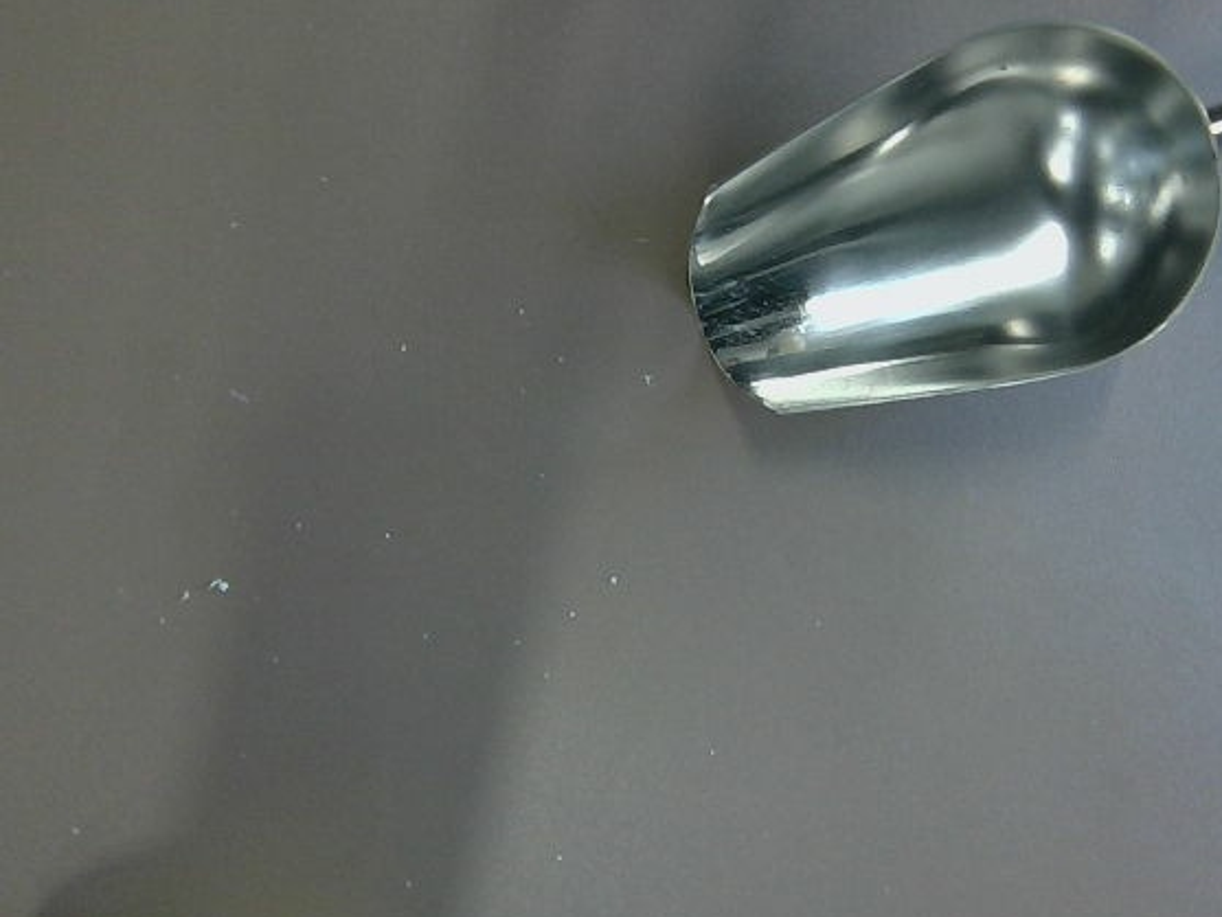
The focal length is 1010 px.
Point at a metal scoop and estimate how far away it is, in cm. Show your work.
Position in the image: (966, 224)
Opposite edges: (1026, 28), (1075, 369)
Apparent size = √((1075 − 1026)² + (369 − 28)²) = 345 px
Real size ≈ 9.7 cm
Distance from the camera = focal length × real size / apparent size = 1010 × 9.7 / 345 = 28.4 cm
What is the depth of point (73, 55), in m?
0.31
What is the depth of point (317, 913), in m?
0.31
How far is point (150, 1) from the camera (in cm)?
31.0
